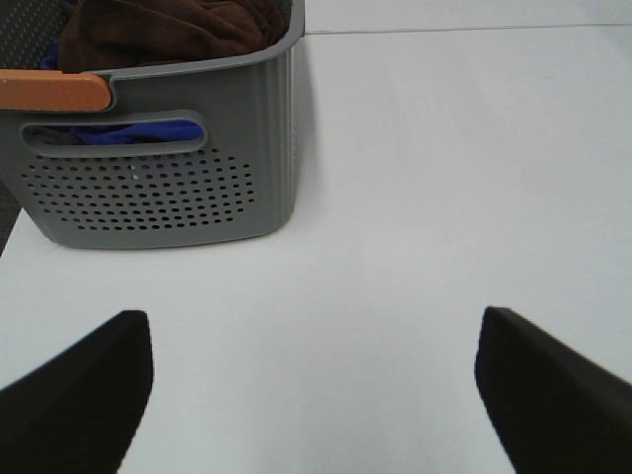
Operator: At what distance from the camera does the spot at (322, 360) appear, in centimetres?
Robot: Its depth is about 37.3 centimetres.
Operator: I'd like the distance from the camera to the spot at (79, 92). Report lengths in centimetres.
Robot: 29.6 centimetres from the camera.
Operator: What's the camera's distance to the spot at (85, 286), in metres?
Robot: It's roughly 0.420 metres from the lens.
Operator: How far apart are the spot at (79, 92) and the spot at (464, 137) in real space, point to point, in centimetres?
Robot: roughly 39.5 centimetres
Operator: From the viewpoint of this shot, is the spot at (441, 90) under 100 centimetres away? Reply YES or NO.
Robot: YES
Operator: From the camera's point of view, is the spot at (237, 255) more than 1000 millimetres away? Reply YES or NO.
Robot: NO
